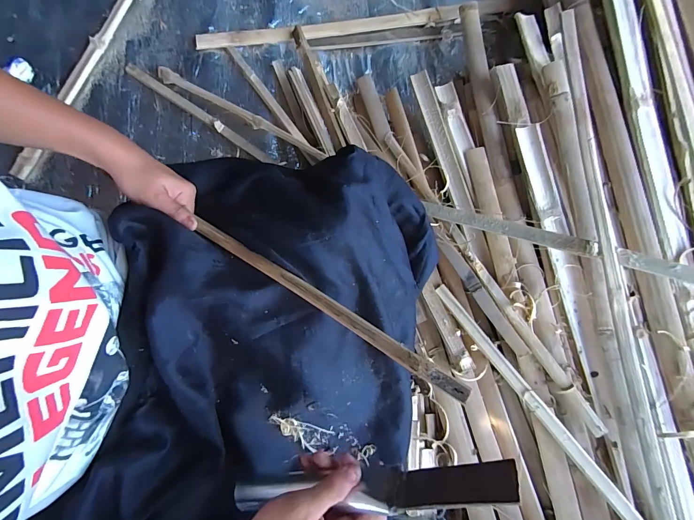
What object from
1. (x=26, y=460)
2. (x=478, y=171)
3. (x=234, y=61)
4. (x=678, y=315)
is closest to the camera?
(x=26, y=460)

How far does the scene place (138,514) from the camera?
0.32m

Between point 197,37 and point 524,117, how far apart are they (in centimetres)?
60.6

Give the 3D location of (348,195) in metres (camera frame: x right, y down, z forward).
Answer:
(0.002, -0.074, 0.394)

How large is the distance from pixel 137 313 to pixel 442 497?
1.113ft

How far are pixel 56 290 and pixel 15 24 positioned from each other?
2.535 feet

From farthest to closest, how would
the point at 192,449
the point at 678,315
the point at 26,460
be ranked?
the point at 678,315, the point at 192,449, the point at 26,460

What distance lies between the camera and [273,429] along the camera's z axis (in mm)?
413

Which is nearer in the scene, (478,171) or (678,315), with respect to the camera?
(678,315)

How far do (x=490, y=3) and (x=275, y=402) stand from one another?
865mm

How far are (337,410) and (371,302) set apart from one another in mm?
154

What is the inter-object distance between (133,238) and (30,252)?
0.12 metres

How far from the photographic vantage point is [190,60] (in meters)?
0.66

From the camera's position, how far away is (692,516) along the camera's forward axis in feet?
1.30

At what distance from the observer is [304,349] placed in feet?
1.24

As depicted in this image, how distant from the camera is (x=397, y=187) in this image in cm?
46.1

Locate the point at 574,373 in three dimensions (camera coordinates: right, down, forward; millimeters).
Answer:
(298, 148, 450)

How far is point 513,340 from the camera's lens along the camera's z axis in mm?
465

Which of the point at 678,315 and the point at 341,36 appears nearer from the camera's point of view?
the point at 678,315

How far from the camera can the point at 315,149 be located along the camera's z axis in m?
0.57

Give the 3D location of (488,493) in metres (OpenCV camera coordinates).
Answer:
(0.101, 0.166, 0.245)

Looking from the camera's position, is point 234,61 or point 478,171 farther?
point 234,61

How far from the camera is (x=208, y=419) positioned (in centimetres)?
37.0
